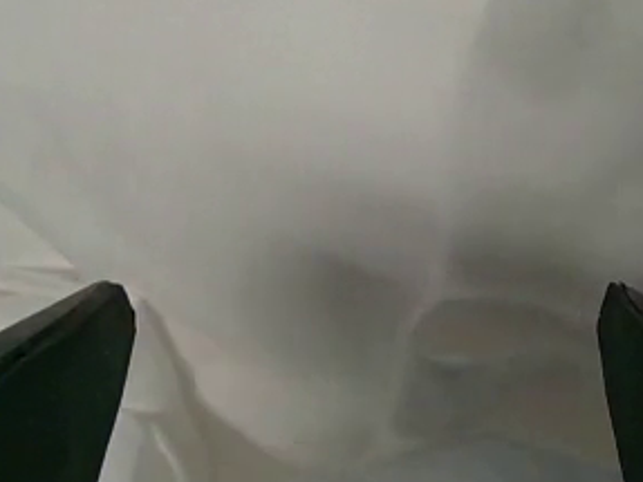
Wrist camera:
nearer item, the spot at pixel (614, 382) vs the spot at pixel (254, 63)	spot at pixel (614, 382)
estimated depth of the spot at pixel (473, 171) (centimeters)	19
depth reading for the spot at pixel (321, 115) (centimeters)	20
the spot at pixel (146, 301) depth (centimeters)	24
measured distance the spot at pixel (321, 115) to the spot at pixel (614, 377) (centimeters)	10
